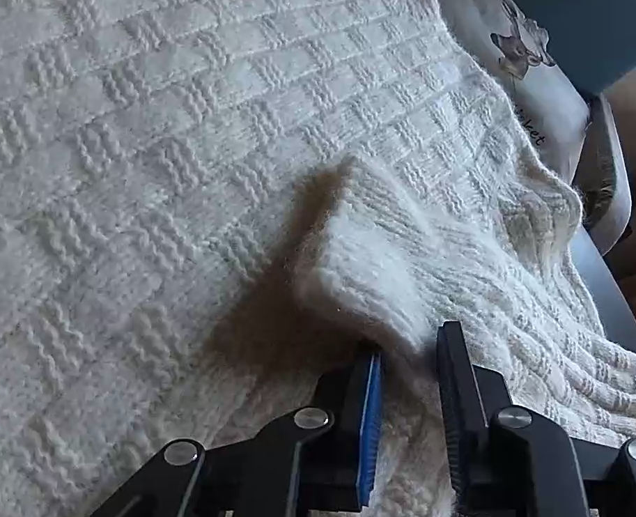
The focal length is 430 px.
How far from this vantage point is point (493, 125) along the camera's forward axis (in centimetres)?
25.1

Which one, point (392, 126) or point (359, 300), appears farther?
point (392, 126)

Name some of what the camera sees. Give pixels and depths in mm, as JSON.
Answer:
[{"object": "folded-over sleeve cuff", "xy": [371, 262], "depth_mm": 121}, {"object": "dark tabletop", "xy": [611, 297], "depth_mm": 308}]

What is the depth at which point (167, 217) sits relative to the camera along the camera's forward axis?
0.349ft

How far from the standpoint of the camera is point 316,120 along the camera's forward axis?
155 millimetres

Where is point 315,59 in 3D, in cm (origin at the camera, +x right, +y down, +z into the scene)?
(-0.4, -8.5, 17.0)

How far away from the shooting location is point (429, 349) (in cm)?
11.3

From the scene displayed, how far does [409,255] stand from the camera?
0.453ft

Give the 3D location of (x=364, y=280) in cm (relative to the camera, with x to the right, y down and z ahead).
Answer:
(1.2, 0.6, 11.3)

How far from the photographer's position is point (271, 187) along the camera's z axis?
5.14 inches

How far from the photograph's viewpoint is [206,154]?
0.396 feet

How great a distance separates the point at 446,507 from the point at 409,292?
0.231 ft

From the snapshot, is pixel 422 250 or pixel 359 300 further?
pixel 422 250

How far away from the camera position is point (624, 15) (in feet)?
2.21

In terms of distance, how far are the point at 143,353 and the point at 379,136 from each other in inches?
5.14

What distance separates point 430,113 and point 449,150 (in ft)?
0.07

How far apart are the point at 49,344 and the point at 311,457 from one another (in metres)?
0.06

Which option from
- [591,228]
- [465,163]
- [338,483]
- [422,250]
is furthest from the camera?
[591,228]
